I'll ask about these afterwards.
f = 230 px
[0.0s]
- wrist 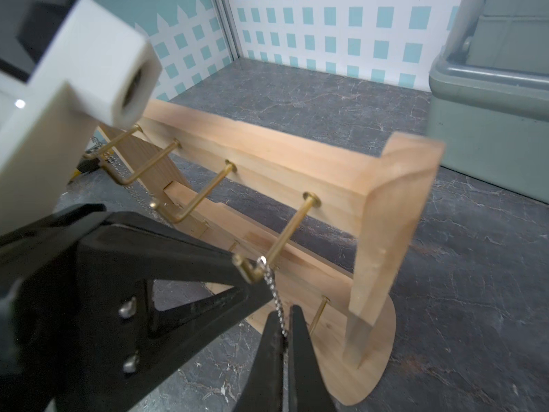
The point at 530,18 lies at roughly 167 millimetres from the camera.
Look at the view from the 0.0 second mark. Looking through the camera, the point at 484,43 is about 193 millimetres away.
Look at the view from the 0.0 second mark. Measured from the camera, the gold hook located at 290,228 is 72 millimetres away.
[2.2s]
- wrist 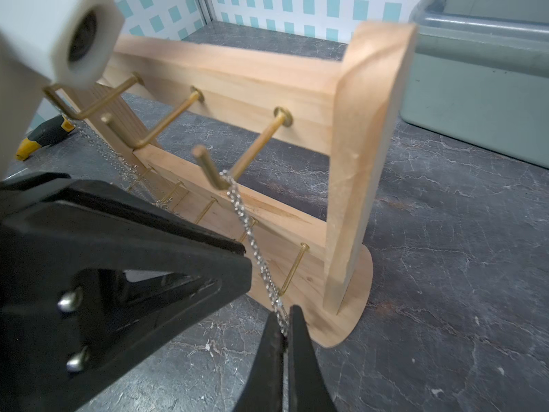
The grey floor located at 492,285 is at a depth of 185 millimetres.
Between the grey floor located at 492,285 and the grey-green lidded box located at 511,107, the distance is 152 millimetres.
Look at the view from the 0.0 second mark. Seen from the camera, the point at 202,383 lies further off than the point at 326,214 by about 128 millimetres.
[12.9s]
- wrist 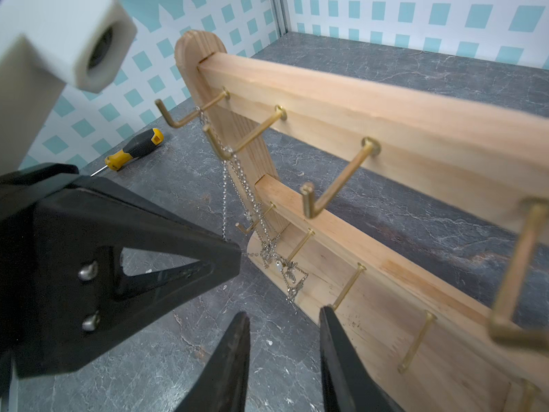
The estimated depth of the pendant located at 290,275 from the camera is 220 millimetres.
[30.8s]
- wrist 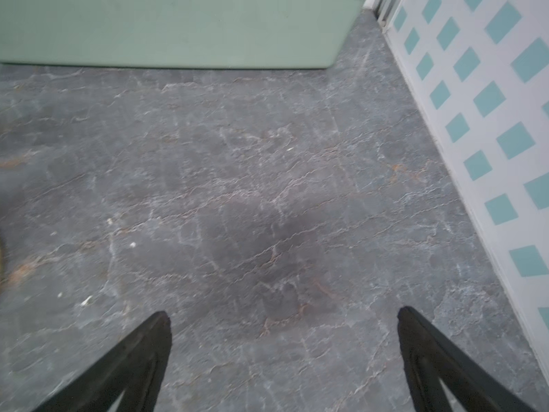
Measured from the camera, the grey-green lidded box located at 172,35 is 238 millimetres away.
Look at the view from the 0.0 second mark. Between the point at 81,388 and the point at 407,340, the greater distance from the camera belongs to the point at 407,340.
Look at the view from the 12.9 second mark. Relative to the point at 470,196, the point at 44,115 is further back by 35 millimetres.
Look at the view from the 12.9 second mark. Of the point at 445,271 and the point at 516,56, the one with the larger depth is the point at 516,56.
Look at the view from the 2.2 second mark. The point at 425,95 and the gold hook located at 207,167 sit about 288 millimetres from each other.
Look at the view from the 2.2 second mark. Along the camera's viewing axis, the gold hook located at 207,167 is 51 millimetres out.
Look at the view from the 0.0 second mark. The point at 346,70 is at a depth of 516 millimetres.
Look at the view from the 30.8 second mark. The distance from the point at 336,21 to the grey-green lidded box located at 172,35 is 176 millimetres.
